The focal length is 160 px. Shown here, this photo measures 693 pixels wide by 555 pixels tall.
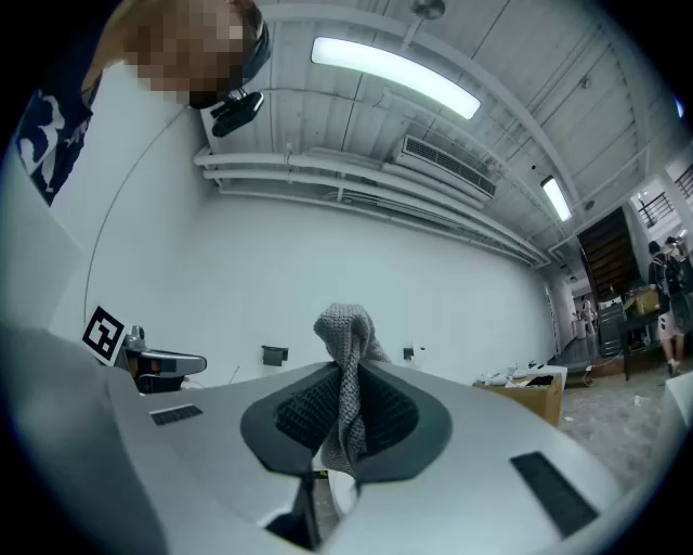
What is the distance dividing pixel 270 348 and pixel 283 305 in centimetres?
37.2

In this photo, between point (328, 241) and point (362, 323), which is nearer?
point (362, 323)

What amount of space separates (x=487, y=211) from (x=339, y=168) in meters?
2.323

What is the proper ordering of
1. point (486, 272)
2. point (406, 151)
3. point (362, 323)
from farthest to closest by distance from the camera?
point (486, 272)
point (406, 151)
point (362, 323)

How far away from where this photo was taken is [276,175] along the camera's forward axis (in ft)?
4.407

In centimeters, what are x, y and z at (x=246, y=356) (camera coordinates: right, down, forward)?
(-80.6, 59.5, 108.3)

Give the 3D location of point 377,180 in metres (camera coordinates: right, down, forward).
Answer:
(0.258, -0.947, 1.428)

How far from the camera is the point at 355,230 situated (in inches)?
69.09

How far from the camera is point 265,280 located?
1339 mm

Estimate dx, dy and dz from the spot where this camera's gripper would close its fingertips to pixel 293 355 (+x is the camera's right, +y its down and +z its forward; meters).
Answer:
(-0.434, 0.539, 1.076)

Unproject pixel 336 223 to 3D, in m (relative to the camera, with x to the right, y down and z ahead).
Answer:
(-0.153, -0.601, 1.726)

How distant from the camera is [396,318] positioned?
150.1 centimetres

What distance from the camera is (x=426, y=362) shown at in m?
1.402

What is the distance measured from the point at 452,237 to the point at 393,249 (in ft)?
3.630

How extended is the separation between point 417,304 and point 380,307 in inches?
16.57

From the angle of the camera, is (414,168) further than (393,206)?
No

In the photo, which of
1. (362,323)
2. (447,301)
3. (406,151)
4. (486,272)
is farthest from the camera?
(486,272)

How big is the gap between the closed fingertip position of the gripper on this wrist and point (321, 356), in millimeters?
1275

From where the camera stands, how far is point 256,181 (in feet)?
5.346

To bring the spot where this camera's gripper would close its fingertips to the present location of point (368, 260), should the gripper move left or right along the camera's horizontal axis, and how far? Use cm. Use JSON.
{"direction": "right", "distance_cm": 19.3}

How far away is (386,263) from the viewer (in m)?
1.693

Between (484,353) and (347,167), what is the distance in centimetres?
257.5

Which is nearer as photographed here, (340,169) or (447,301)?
(340,169)

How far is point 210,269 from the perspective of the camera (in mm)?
1236

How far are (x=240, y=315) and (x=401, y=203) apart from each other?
6.553ft

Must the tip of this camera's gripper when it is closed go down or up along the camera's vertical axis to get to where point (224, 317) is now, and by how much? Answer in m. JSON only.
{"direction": "down", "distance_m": 0.257}

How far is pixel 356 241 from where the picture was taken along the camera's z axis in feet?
5.605
